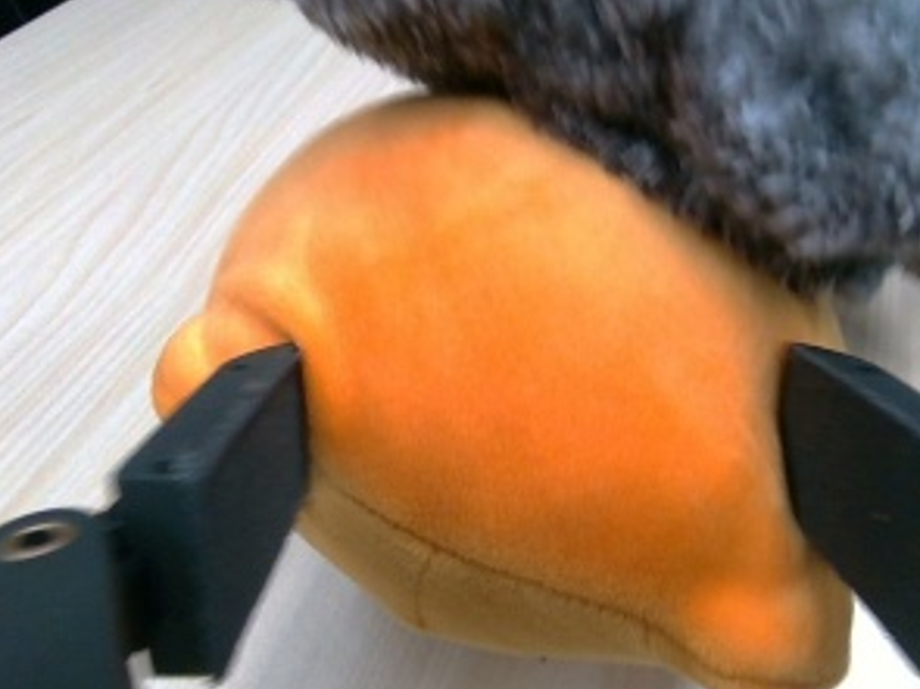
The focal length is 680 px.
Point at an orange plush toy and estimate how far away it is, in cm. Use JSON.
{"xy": [541, 341], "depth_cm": 8.4}
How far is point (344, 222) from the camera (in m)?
0.09
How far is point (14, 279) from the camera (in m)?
0.28
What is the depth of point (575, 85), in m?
0.09
